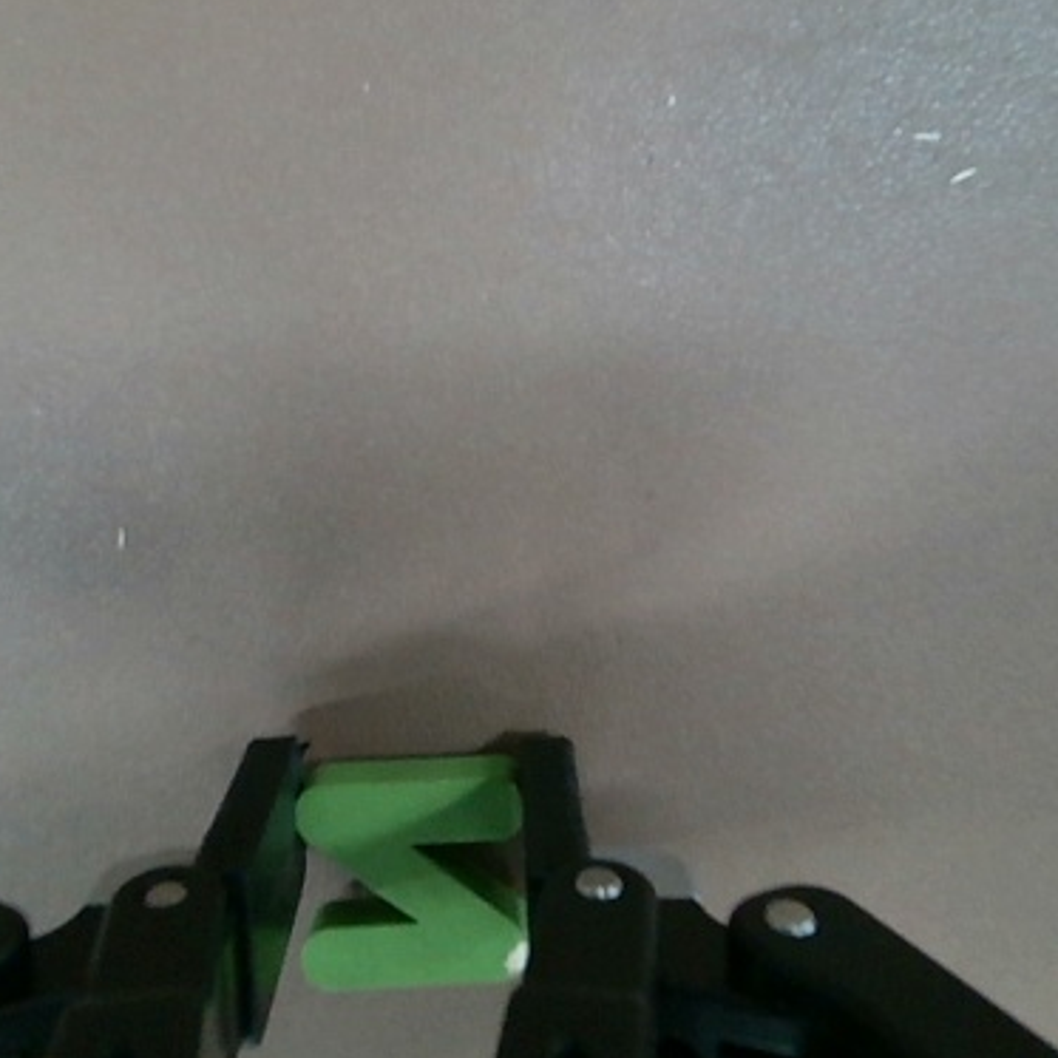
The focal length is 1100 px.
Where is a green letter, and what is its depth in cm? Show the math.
Location: (409, 880)
Edge pixels: (407, 758), (417, 985)
Size in pixels = sqrt((417 - 407)^2 + (985 - 758)^2) = 227 px
Actual size: about 3.3 cm
Distance = focal length * actual size / size in pixels = 1100 * 3.3 / 227 = 16.0 cm
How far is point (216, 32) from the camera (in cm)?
15.6
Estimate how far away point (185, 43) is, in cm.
15.7
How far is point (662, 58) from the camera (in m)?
0.15
